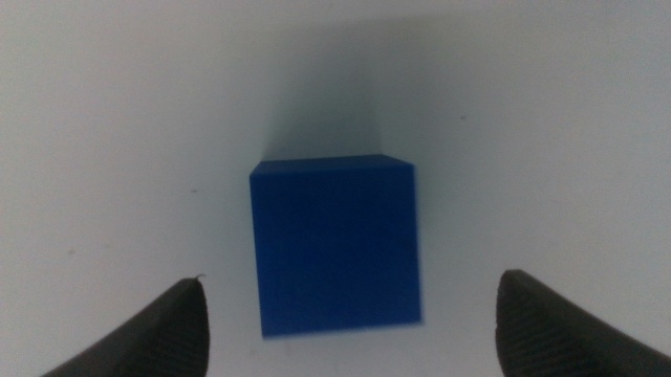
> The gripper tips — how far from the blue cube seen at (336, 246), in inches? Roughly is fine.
about 1 inch
